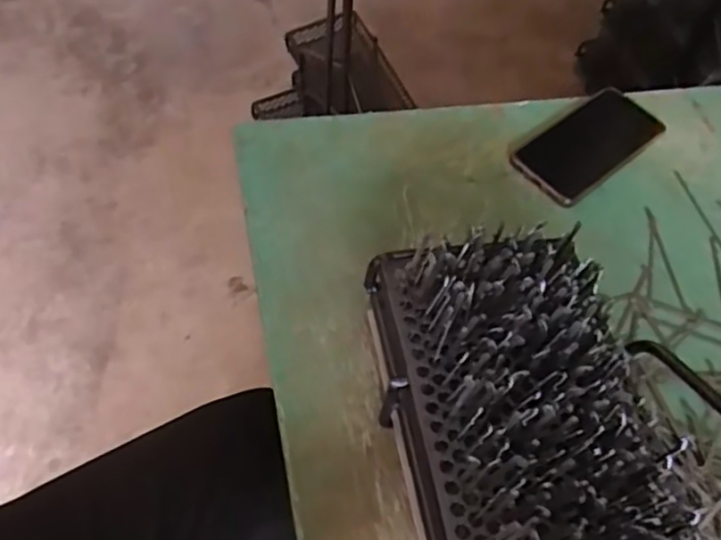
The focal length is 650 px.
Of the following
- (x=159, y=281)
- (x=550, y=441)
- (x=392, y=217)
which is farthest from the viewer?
(x=159, y=281)

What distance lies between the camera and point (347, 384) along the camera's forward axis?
0.48 metres

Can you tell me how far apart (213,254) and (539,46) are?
1108mm

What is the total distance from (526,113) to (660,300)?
0.23 metres

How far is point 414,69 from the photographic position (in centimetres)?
157.2

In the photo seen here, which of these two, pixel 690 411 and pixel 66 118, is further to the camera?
pixel 66 118

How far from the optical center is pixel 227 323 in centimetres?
117.2

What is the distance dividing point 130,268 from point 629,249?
3.169ft

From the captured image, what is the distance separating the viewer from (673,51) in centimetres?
139.2

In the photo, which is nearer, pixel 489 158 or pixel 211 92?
pixel 489 158

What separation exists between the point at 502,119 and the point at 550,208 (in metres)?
0.11

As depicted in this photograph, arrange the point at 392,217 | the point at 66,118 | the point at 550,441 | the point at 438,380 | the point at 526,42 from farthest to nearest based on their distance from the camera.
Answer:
1. the point at 526,42
2. the point at 66,118
3. the point at 392,217
4. the point at 438,380
5. the point at 550,441

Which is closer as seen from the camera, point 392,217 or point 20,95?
point 392,217

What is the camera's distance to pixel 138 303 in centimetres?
119.3

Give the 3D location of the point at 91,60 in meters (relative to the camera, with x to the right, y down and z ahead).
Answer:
(-0.636, -0.496, 1.529)

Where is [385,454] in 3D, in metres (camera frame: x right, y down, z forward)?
(0.017, 0.129, 0.452)

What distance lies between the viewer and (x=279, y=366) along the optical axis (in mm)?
468

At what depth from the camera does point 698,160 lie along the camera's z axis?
66.2 centimetres

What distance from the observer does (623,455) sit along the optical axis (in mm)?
337

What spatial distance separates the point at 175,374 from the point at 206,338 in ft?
0.27

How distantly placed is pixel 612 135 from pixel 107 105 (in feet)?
3.92

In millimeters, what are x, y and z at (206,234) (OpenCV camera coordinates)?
(-295, -67, 1236)

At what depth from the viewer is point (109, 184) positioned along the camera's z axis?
4.473 ft
